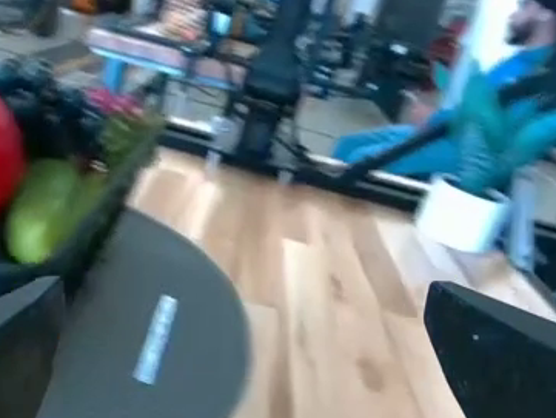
Give me the range from the camera to the point at x=202, y=283.
Options: 42.4 centimetres | 74.0 centimetres
42.4 centimetres
Give me the range from the camera to the point at x=168, y=341.
Options: 34.3 centimetres | 16.2 centimetres
34.3 centimetres
Give me the range from the camera to the point at x=133, y=47.
Options: 359.1 centimetres | 245.9 centimetres | 524.3 centimetres | 168.4 centimetres
168.4 centimetres
Give me the range from the camera to the point at x=250, y=107.
Options: 71.6 centimetres | 131.8 centimetres
71.6 centimetres
Give me the range from the camera to the point at x=515, y=286.
Options: 62.8 centimetres | 133.8 centimetres | 285.4 centimetres
62.8 centimetres
Give me the range from the camera to the point at x=25, y=162.
Options: 5.3 centimetres | 56.2 centimetres | 25.6 centimetres | 11.6 centimetres
25.6 centimetres
is the point at x=211, y=175 closer than 200 centimetres to the camera
Options: Yes | No
Yes
